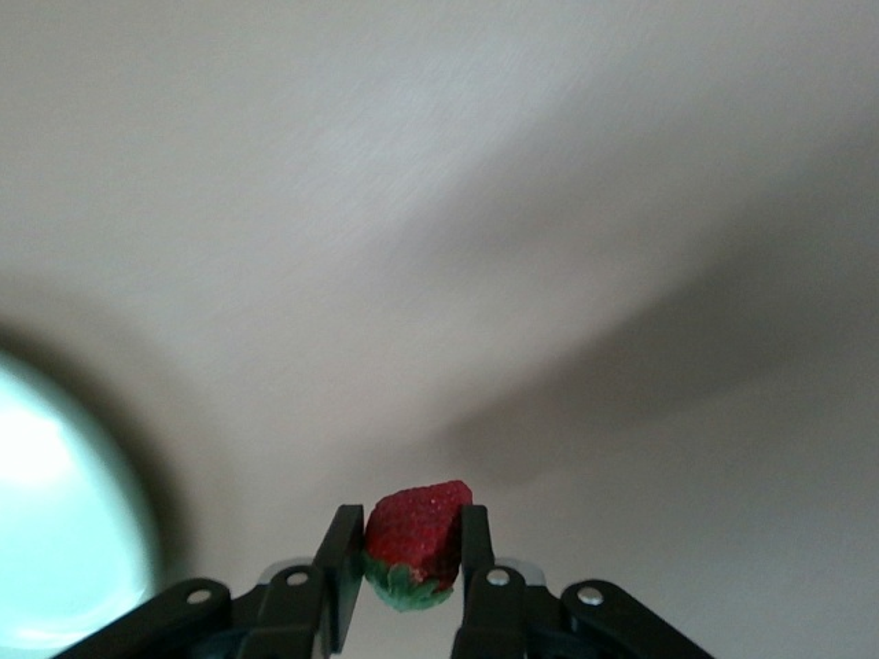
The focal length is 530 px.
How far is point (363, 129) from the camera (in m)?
0.177
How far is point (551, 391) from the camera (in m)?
0.193
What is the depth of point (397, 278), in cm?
19.1
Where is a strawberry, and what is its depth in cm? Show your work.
Position in the image: (414, 527)
Edges: (399, 610), (424, 486)
Size in pixels = sqrt((424 - 399)**2 + (610 - 486)**2) = 126 px
Actual size ~ 3.4 cm
Depth = focal length * actual size / size in pixels = 530 * 3.4 / 126 = 14.3 cm
